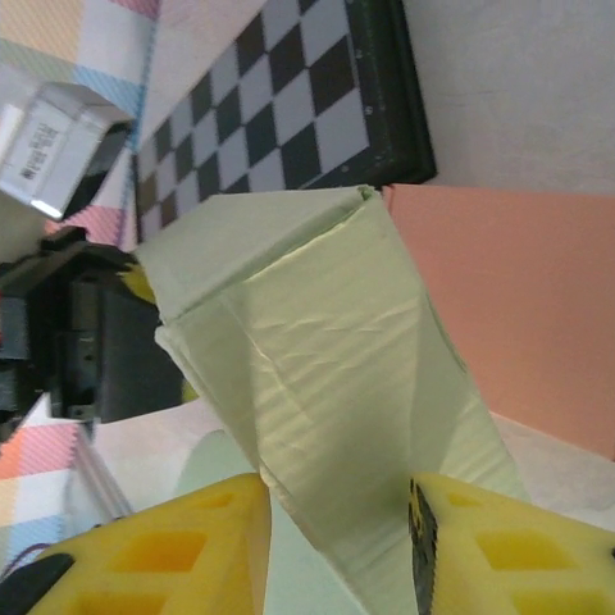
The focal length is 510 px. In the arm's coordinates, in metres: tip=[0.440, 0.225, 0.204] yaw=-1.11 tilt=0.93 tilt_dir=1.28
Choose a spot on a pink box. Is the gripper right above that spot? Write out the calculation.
Pink box: pixel (529, 309)
Where the gripper would land: (339, 499)
Gap right in the image ~ -0.026 m, ignoring height (the point only appears right of the landing spot because of the viewpoint)
Gap up in the image ~ 0.050 m
Image right, in the arm's axes = (cos(yaw), sin(yaw)) = (cos(-1.11), sin(-1.11)) = (0.445, -0.896)
Image up, in the arm's axes = (-sin(yaw), cos(yaw)) = (0.896, 0.445)
Move = gap right * image right + gap up * image up = -0.026 * (0.445, -0.896) + 0.050 * (0.896, 0.445) = (0.033, 0.046) m
Goal = tip + move = (0.440, 0.225) + (0.033, 0.046) = (0.473, 0.271) m
Distance to move = sqrt(0.033**2 + 0.046**2) = 0.057 m
Lined up (within 0.02 m)? 0.057 >= 0.02, so no
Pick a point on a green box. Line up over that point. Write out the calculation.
Green box: pixel (324, 346)
Where the gripper would land: (339, 499)
Gap right in the image ~ 0.006 m, ignoring height (the point only appears left of the landing spot because of the viewpoint)
Gap up in the image ~ 0.027 m
Image right, in the arm's axes = (cos(yaw), sin(yaw)) = (cos(-1.11), sin(-1.11)) = (0.445, -0.896)
Image up, in the arm's axes = (-sin(yaw), cos(yaw)) = (0.896, 0.445)
Move = gap right * image right + gap up * image up = 0.006 * (0.445, -0.896) + 0.027 * (0.896, 0.445) = (0.027, 0.007) m
Goal = tip + move = (0.440, 0.225) + (0.027, 0.007) = (0.467, 0.232) m
Distance to move = sqrt(0.027**2 + 0.007**2) = 0.028 m
Lined up before moving (within 0.02 m)? 0.028 >= 0.02, so no
